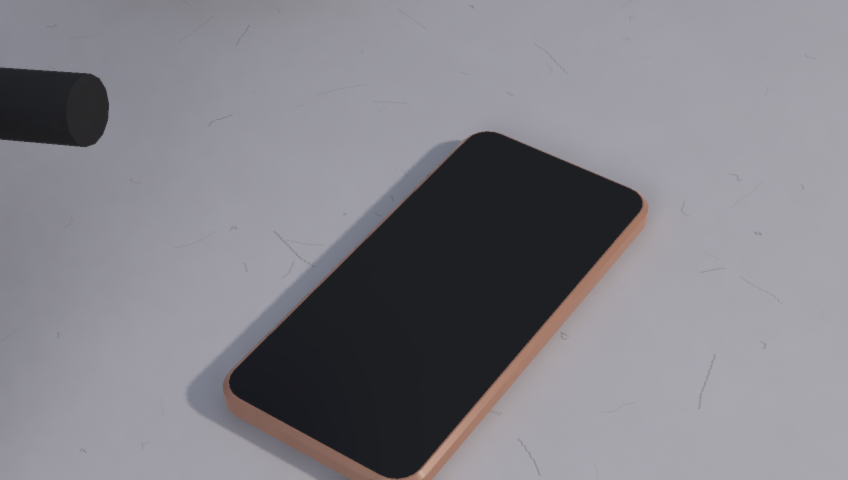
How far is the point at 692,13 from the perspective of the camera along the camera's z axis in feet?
2.05

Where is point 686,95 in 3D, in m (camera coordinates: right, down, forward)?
(0.095, -0.052, 0.588)

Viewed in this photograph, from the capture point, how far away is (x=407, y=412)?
472mm

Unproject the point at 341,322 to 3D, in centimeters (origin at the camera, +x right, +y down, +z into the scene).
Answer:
(-2.5, 2.5, 49.8)

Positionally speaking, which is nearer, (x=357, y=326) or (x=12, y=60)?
(x=357, y=326)

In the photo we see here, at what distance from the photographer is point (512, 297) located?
1.656 ft

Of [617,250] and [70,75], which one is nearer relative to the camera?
[70,75]

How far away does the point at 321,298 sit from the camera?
19.91 inches

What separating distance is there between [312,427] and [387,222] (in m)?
0.09

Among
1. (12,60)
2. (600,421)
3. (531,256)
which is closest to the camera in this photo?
(600,421)

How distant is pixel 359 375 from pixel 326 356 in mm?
13

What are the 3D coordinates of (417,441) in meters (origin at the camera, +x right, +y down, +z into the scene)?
(-0.002, 0.058, 0.464)

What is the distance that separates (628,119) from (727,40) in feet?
0.20

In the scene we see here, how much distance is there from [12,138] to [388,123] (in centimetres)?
14.3

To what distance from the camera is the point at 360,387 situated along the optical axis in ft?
1.57

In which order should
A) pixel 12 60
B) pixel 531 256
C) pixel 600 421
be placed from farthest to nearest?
pixel 12 60
pixel 531 256
pixel 600 421

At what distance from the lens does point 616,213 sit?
53.1cm

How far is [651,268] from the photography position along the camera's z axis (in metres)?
0.53

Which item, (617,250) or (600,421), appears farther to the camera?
(617,250)

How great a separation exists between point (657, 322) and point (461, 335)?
2.49 inches

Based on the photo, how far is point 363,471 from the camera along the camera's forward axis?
1.502 feet

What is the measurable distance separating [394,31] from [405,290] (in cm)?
14.6

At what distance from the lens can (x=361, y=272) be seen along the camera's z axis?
514 millimetres
